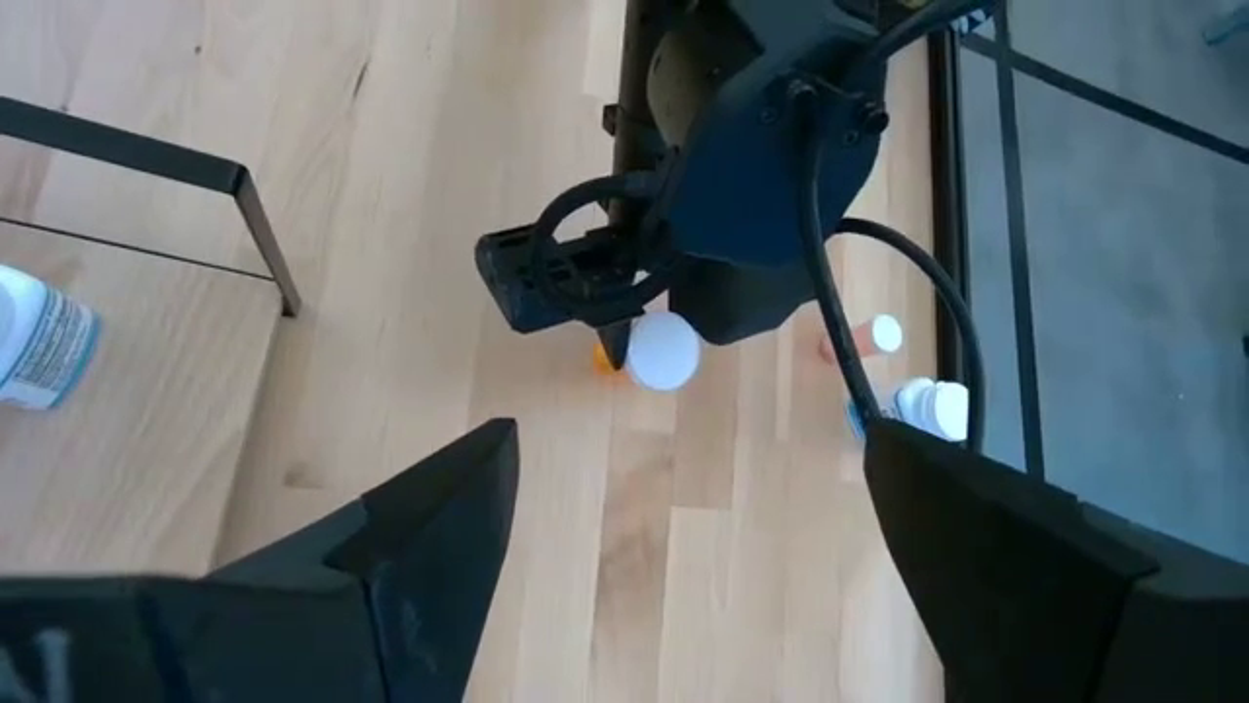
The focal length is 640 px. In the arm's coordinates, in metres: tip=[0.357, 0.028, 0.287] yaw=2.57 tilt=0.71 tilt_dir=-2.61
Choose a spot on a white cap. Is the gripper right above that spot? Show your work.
White cap: pixel (660, 360)
Where the gripper would land: (458, 498)
Offset right in the image ≈ 0.098 m
Offset up in the image ≈ 0.076 m
Image right, in the arm's axes = (cos(yaw), sin(yaw)) = (cos(2.57), sin(2.57)) = (-0.841, 0.541)
Image up, in the arm's axes = (-sin(yaw), cos(yaw)) = (-0.541, -0.841)
Move = offset right * image right + offset up * image up = 0.098 * (-0.841, 0.541) + 0.076 * (-0.541, -0.841) = (-0.124, -0.011) m
Target = tip + move = (0.357, 0.028) + (-0.124, -0.011) = (0.233, 0.017) m
Length of the move = sqrt((-0.124)^2 + (-0.011)^2) = 0.124 m
Lined up (within 0.02 m)? 0.124 >= 0.02, so no
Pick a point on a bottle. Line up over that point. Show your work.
Bottle: pixel (49, 325)
Where the gripper would land: (458, 498)
Offset right in the image ≈ -0.175 m
Offset up in the image ≈ 0.061 m
Image right, in the arm's axes = (cos(yaw), sin(yaw)) = (cos(2.57), sin(2.57)) = (-0.841, 0.541)
Image up, in the arm's axes = (-sin(yaw), cos(yaw)) = (-0.541, -0.841)
Move = offset right * image right + offset up * image up = -0.175 * (-0.841, 0.541) + 0.061 * (-0.541, -0.841) = (0.114, -0.146) m
Target = tip + move = (0.357, 0.028) + (0.114, -0.146) = (0.471, -0.118) m
Length of the move = sqrt(0.114^2 + (-0.146)^2) = 0.185 m
Lined up already (within 0.02 m)? 0.185 >= 0.02, so no
